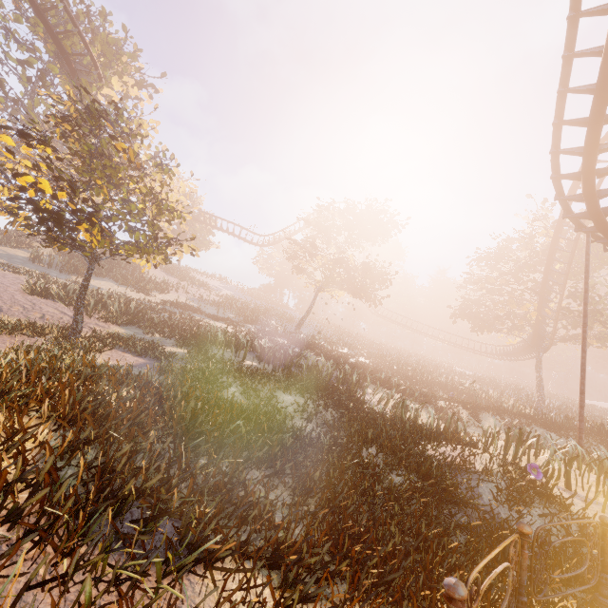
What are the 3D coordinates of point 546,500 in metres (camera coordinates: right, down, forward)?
(5.33, 4.31, 6.67)

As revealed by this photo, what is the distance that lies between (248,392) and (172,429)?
433 centimetres

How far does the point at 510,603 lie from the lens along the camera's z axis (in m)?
3.16

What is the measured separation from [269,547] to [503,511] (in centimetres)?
570

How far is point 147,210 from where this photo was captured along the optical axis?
9508 millimetres

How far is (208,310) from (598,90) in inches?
1155

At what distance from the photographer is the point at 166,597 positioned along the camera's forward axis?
2.13 metres

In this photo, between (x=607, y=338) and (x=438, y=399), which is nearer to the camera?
(x=438, y=399)

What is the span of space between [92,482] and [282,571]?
74.6 inches

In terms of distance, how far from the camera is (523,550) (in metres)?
3.45

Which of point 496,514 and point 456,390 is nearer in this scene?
point 496,514

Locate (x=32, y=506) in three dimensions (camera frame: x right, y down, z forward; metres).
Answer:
(-1.77, 1.32, 1.98)

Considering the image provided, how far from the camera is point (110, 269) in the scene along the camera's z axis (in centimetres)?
3122

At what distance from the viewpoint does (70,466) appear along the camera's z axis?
109 inches

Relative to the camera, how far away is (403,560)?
3508mm

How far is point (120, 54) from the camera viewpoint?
22.0 metres

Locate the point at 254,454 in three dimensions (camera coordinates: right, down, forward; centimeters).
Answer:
(-73, 219, 442)

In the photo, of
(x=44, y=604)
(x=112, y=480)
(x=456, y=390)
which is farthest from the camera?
(x=456, y=390)

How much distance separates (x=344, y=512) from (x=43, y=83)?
25.4 metres

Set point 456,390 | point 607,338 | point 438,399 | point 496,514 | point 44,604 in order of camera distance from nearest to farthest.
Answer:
1. point 44,604
2. point 496,514
3. point 438,399
4. point 456,390
5. point 607,338

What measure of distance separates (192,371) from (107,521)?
6.35 meters

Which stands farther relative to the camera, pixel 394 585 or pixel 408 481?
pixel 408 481

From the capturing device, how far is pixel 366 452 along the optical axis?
696 cm
